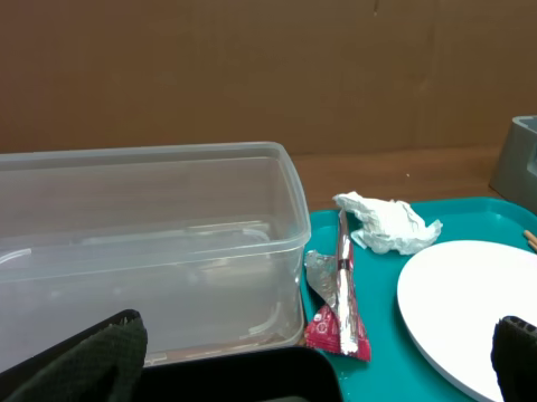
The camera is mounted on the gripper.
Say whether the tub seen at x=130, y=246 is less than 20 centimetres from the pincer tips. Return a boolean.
False

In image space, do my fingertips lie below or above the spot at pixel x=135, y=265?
Below

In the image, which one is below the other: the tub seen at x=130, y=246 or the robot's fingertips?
The robot's fingertips

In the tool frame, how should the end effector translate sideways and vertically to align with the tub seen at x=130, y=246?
Left by 19.9 centimetres, down by 13.6 centimetres

